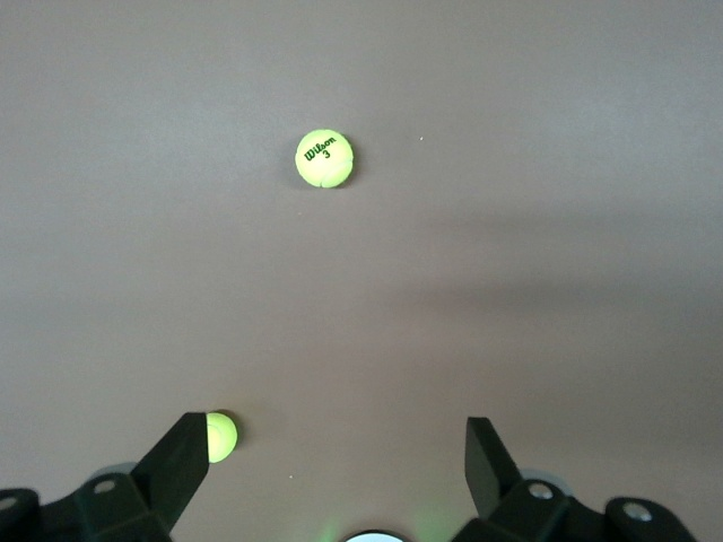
The photo places the tennis ball seen at column 324, row 157 at a depth of 49.9 cm.
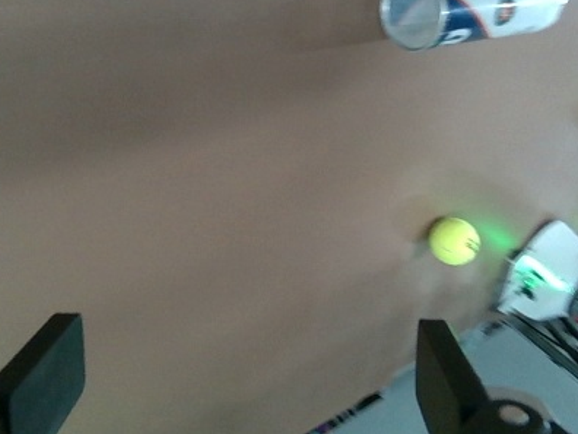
The photo places the tennis ball seen at column 451, row 238 at a depth of 79.4 cm.
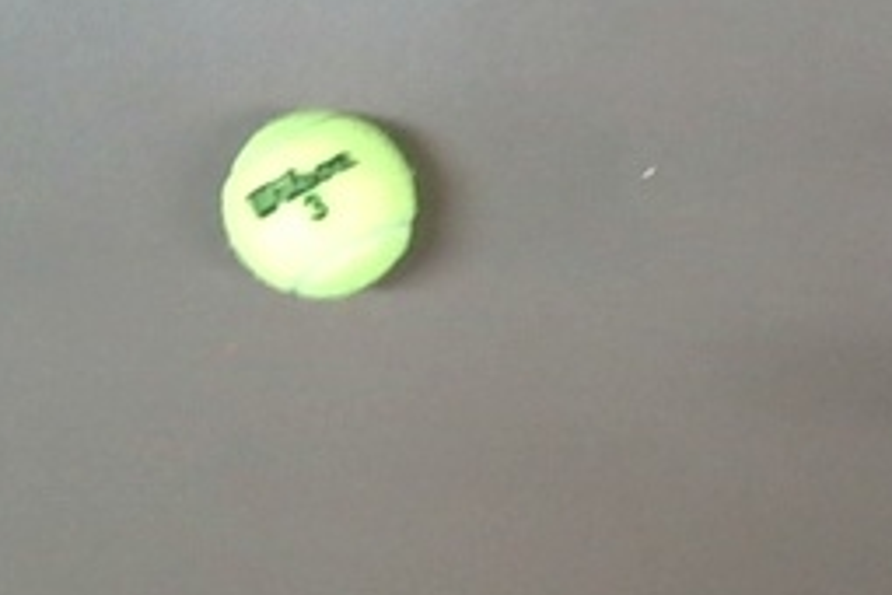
The photo places the tennis ball seen at column 316, row 197 at a depth of 47.4 cm.
